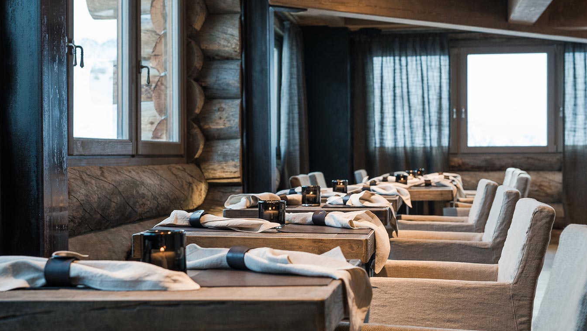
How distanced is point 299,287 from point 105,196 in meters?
2.51

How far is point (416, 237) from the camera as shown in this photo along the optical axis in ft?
10.6

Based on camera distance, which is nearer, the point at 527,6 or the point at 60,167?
the point at 60,167

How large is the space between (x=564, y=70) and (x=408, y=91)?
6.54 ft

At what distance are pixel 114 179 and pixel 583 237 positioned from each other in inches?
108

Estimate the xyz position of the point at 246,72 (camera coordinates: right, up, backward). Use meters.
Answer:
(-0.37, 0.74, -5.11)

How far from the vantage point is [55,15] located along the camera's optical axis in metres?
2.40

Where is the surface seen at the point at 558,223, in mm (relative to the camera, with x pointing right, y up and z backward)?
(3459, -756, -8370)

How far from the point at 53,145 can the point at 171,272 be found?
148 centimetres

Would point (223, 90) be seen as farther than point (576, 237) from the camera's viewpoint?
Yes

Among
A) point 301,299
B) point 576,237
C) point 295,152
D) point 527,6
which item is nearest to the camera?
point 301,299

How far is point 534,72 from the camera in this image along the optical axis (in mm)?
8435

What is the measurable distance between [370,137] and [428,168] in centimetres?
86

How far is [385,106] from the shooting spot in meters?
8.42

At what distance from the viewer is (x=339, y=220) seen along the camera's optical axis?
6.86 ft

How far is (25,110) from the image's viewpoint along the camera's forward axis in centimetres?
229

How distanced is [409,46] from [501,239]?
233 inches

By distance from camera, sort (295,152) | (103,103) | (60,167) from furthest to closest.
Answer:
(295,152) > (103,103) > (60,167)

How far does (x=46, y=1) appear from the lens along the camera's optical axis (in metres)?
2.34

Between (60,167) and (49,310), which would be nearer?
(49,310)

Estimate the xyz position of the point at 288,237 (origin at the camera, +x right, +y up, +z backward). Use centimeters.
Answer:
(-2, -21, -186)

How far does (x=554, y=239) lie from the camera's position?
25.6 ft

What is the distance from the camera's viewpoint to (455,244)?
2.82m
